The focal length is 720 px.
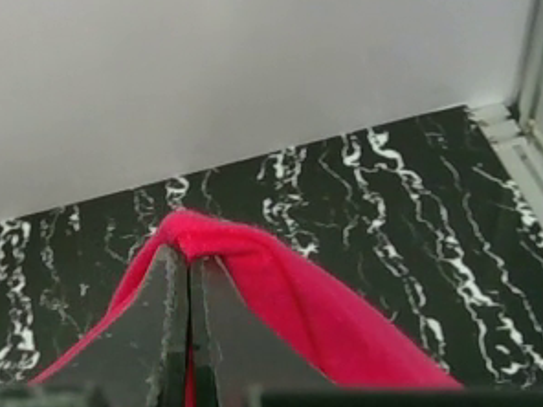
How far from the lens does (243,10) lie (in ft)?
2.394

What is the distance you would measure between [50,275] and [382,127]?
0.445m

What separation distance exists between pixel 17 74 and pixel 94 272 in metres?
0.247

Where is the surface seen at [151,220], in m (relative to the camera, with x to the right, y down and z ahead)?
(-0.146, 0.021, 0.863)

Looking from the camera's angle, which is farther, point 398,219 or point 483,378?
point 398,219

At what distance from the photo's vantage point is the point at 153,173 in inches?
35.00

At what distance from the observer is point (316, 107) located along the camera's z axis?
2.845 ft

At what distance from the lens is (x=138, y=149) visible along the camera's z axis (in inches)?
33.39

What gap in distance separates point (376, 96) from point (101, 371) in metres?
0.821

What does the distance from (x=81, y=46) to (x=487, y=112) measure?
1.663 feet

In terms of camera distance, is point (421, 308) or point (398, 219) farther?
point (398, 219)

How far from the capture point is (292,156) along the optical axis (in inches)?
35.47

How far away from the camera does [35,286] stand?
32.39 inches

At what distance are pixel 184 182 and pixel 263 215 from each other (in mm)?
115

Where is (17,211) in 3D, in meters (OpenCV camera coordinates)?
(-0.322, 0.011, 0.884)

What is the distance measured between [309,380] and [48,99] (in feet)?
2.385

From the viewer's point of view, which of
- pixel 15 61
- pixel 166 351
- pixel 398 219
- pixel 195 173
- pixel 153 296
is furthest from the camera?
pixel 195 173

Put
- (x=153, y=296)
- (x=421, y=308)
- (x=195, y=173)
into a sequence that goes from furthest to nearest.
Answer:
1. (x=195, y=173)
2. (x=421, y=308)
3. (x=153, y=296)

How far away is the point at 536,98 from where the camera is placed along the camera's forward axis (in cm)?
89.9

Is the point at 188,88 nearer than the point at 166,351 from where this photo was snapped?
No

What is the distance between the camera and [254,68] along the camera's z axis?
795 mm

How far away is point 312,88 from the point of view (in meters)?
0.841

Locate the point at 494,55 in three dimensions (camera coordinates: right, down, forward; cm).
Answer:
(26.2, -17.5, 87.2)
